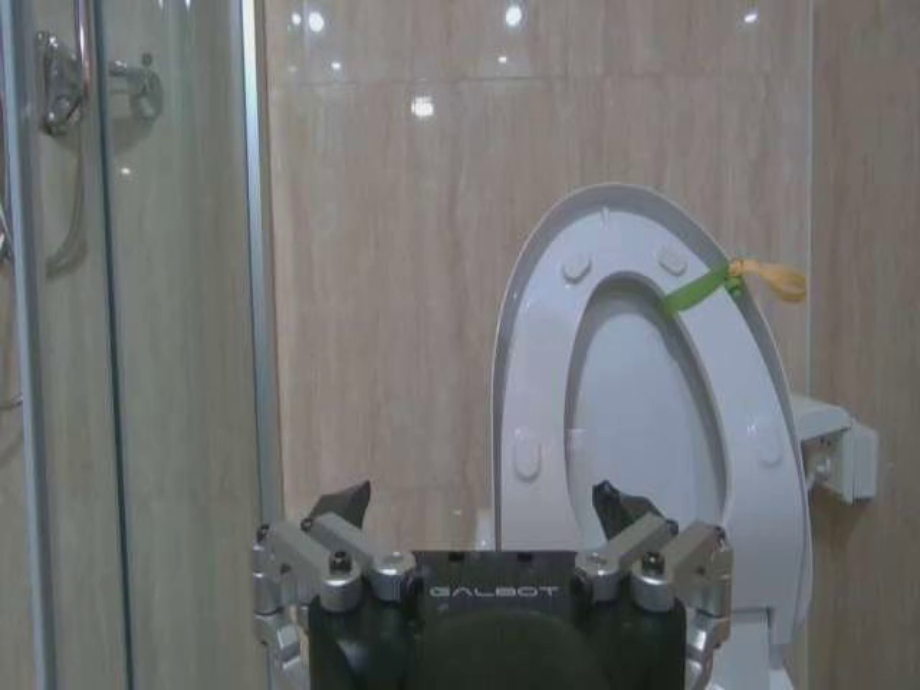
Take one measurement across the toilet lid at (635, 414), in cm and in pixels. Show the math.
Actual size: about 37.5 cm
Edges: (493, 414), (789, 414)
Size in the image = 789 - 493 = 296 px
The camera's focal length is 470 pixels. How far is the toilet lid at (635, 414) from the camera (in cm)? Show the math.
Distance = focal length * actual size / size in the image = 470 * 37.5 / 296 = 59.5 cm
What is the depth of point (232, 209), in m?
0.847
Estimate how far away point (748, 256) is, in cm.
94.0
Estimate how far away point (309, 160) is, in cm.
95.4
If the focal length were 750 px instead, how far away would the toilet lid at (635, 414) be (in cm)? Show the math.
Distance = focal length * actual size / size in the image = 750 * 37.5 / 296 = 95.0 cm
